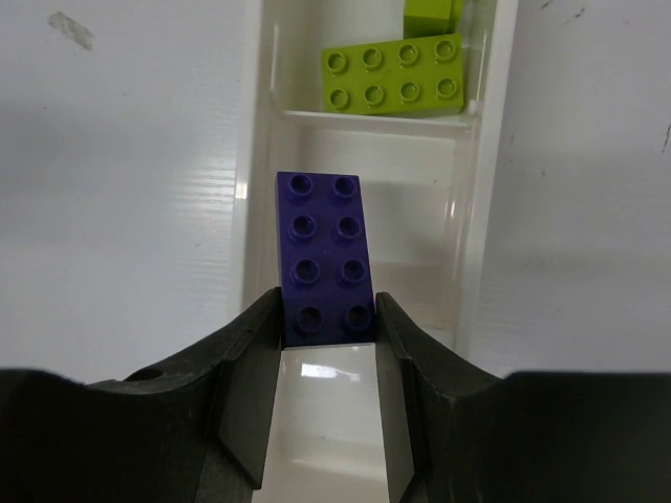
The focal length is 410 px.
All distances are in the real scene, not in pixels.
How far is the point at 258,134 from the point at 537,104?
134 mm

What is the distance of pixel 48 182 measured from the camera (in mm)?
245

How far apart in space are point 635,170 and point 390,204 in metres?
0.12

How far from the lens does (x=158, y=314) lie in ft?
0.80

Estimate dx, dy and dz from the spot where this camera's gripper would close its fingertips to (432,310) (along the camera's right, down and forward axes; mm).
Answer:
(51, 13, 62)

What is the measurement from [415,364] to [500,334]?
14.8cm

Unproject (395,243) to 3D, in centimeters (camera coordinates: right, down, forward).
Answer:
(2.6, -0.3, 21.3)

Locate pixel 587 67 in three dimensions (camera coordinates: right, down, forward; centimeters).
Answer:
(11.5, -8.6, 19.3)

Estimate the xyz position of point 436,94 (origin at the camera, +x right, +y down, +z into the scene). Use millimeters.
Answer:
(41, -68, 182)

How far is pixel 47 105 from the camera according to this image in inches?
9.43

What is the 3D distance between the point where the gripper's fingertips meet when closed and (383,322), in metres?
0.04

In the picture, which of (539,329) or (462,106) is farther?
(539,329)

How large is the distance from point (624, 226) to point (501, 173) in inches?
2.53

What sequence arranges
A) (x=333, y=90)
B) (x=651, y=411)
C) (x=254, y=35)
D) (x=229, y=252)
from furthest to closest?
(x=229, y=252) → (x=333, y=90) → (x=254, y=35) → (x=651, y=411)

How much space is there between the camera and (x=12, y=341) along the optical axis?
0.862 feet

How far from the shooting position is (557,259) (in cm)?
20.5

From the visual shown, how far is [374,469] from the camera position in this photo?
9.08 inches

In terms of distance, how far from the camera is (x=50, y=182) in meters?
0.24

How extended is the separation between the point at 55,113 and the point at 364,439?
0.26 metres

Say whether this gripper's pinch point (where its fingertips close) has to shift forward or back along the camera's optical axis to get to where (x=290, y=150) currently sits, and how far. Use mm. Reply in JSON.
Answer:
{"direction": "forward", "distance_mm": 51}

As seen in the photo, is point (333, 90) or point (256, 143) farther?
point (333, 90)

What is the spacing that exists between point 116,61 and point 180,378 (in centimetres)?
22.7

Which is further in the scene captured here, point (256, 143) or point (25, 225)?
point (25, 225)

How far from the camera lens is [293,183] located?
0.488 feet

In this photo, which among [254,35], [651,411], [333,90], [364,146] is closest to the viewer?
[651,411]

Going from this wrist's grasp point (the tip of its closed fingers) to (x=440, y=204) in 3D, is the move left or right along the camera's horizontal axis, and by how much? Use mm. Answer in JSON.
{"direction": "right", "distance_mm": 54}

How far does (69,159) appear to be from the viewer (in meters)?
0.24
